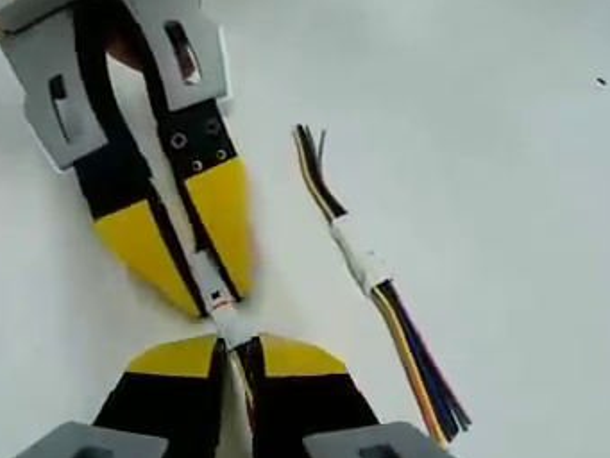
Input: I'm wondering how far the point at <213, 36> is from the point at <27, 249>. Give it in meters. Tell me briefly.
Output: Around 0.132 m, point to point.
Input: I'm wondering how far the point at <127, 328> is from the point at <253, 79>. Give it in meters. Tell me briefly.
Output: Around 0.169 m, point to point.
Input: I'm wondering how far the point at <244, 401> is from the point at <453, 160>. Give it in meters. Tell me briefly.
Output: Around 0.152 m, point to point.
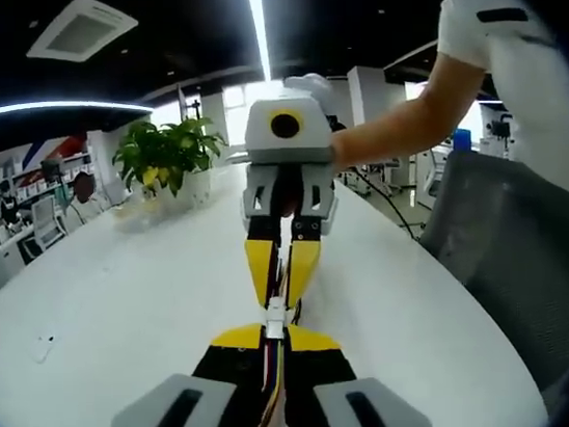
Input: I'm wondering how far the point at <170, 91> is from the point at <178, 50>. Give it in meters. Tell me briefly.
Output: Around 2.292 m, point to point.
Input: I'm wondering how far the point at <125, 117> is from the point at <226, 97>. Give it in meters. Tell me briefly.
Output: Around 3.209 m, point to point.
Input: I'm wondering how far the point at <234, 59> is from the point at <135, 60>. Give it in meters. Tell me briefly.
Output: Around 2.189 m, point to point.
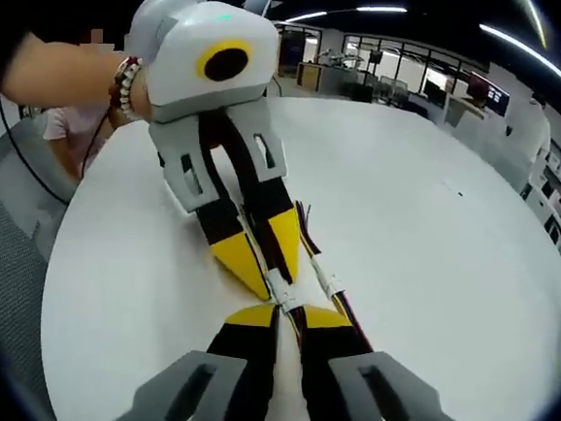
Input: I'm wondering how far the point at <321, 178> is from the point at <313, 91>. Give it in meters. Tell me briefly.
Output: Around 5.050 m, point to point.
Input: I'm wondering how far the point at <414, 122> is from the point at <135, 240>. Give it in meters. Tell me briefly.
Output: Around 0.834 m, point to point.
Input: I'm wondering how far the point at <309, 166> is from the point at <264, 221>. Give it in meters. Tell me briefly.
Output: Around 0.146 m, point to point.
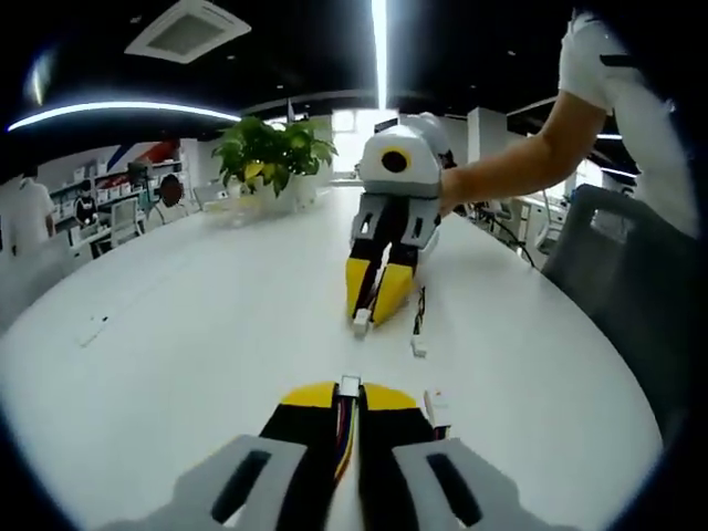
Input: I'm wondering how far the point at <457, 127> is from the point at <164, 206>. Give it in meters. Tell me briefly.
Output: Around 6.126 m, point to point.
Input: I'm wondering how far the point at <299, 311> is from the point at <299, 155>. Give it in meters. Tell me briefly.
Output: Around 0.531 m, point to point.
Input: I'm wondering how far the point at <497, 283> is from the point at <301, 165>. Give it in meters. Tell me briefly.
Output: Around 0.589 m, point to point.
